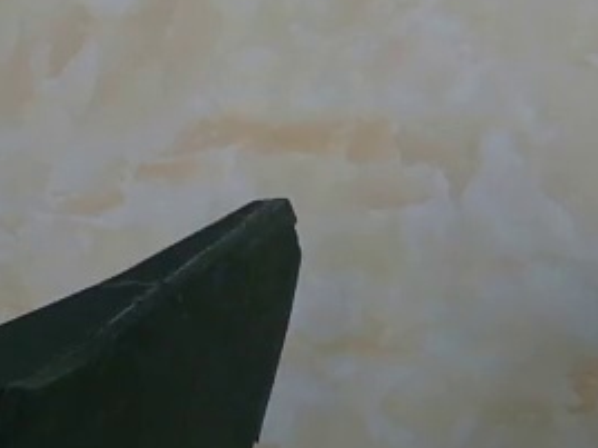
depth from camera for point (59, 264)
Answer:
24.9 cm
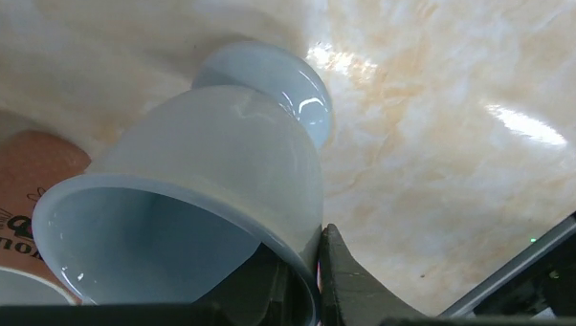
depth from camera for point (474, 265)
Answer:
35.9 cm
